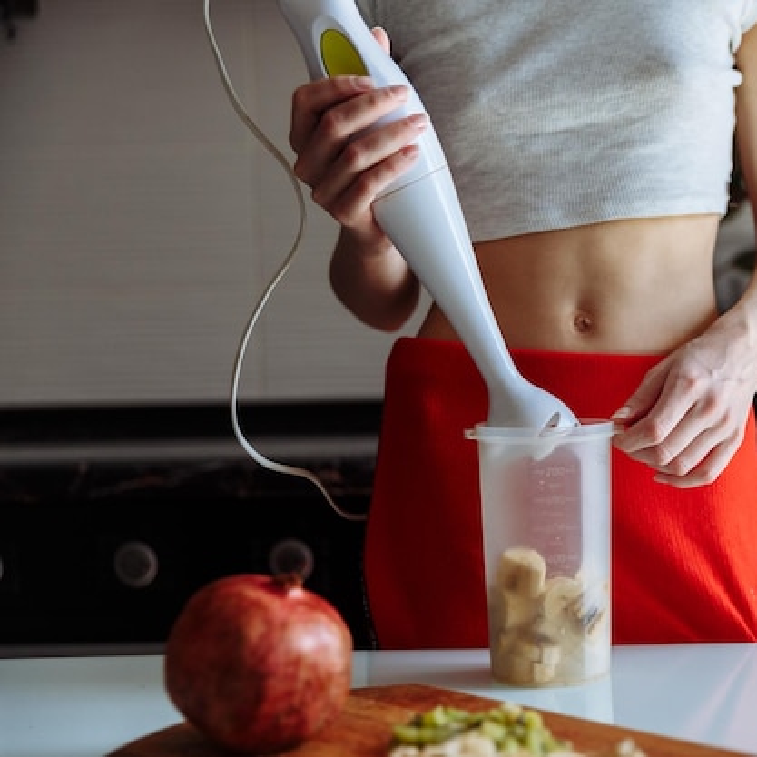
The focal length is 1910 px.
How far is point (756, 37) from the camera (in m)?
1.56
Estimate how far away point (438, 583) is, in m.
1.46
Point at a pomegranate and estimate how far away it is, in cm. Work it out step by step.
Location: (258, 663)
Endpoints: (166, 654), (349, 670)
Apparent size = √((349 − 166)² + (670 − 654)²) = 184 px
Physical size ≈ 10.2 cm
Distance from the camera = focal length × physical size ÷ apparent size = 1910 × 10.2 ÷ 184 = 105.9 cm
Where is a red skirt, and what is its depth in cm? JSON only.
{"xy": [650, 520], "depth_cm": 143.2}
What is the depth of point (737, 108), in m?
1.58
